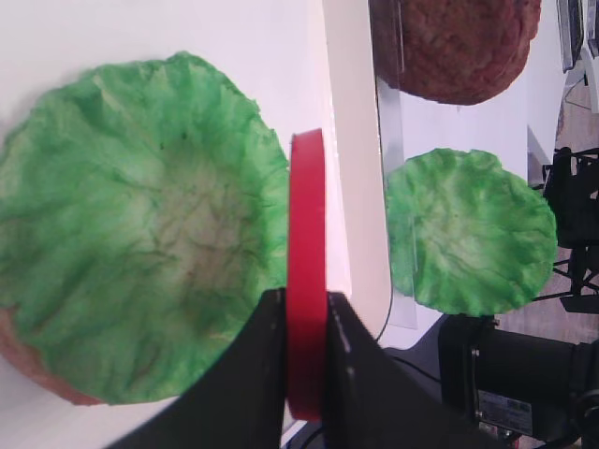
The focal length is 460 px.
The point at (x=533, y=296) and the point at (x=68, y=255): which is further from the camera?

point at (x=533, y=296)

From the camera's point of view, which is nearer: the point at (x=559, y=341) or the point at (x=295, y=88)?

point at (x=295, y=88)

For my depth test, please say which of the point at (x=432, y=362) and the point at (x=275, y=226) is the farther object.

point at (x=432, y=362)

